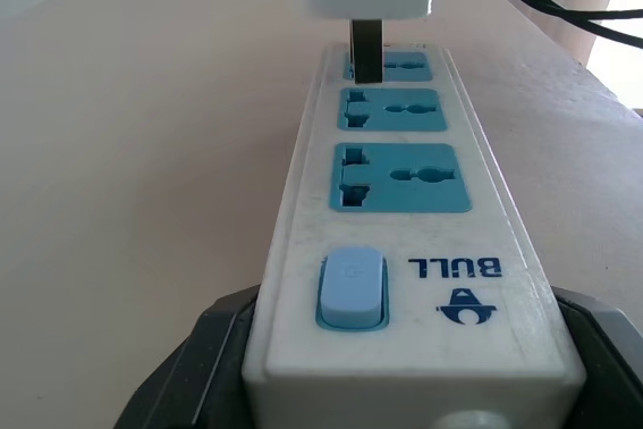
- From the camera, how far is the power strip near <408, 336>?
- Roughly 0.075 meters from the viewpoint.
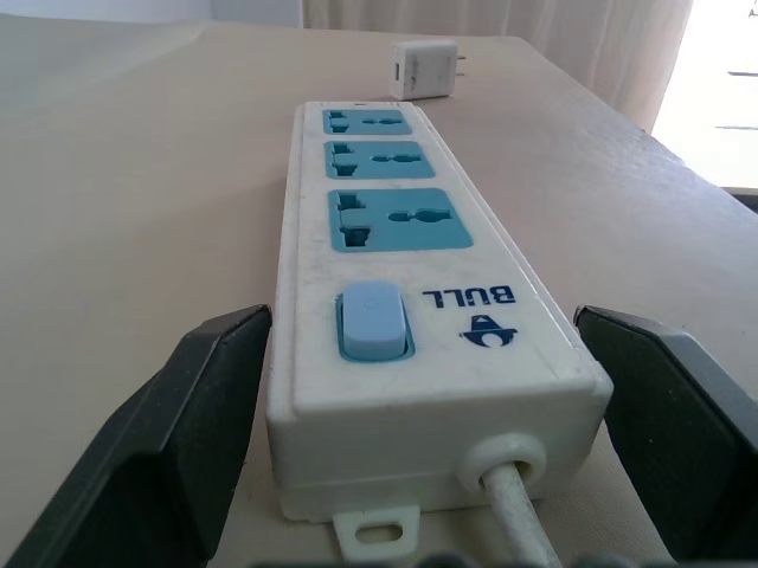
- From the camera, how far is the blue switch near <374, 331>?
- Roughly 0.078 meters from the viewpoint.
